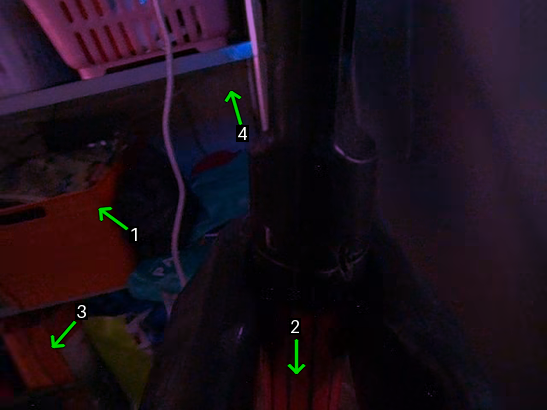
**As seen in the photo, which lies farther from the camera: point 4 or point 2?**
point 4

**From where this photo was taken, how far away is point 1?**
54.5 centimeters

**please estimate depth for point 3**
66.9 centimeters

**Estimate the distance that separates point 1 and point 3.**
34.1 centimeters

